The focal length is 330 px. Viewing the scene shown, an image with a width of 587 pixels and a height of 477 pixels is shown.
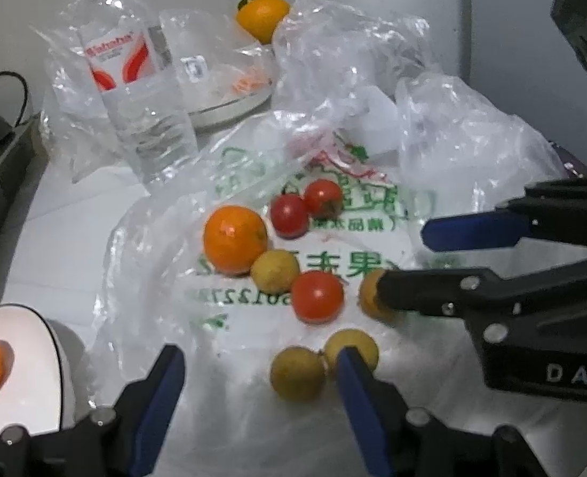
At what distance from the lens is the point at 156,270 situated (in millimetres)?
182

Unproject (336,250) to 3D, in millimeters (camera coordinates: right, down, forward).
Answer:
(28, 7, 208)

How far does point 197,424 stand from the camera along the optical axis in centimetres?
12.9

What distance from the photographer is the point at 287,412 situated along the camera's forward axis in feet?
0.44

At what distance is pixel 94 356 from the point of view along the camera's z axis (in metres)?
0.16

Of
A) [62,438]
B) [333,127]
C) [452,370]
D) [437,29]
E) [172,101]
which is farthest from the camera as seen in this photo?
[437,29]

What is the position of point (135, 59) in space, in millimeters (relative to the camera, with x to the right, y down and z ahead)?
(-112, -137, 196)

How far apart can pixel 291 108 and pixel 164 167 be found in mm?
121

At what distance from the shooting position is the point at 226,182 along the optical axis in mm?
228

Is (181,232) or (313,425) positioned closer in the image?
(313,425)

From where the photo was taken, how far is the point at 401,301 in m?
0.13

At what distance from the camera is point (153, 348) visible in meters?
0.14

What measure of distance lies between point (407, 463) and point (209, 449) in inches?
3.98

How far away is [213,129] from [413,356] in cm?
32.4

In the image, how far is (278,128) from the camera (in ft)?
0.75

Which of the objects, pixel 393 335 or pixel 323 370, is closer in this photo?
pixel 323 370

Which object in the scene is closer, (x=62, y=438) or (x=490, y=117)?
(x=62, y=438)

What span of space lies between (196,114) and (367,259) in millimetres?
249

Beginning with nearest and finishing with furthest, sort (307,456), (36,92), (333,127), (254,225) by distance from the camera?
(307,456), (254,225), (333,127), (36,92)

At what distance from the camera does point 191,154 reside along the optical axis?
280mm

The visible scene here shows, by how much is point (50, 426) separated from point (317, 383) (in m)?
0.15

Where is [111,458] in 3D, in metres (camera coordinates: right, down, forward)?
(-0.040, 0.049, 0.053)

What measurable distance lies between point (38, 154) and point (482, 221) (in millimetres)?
652
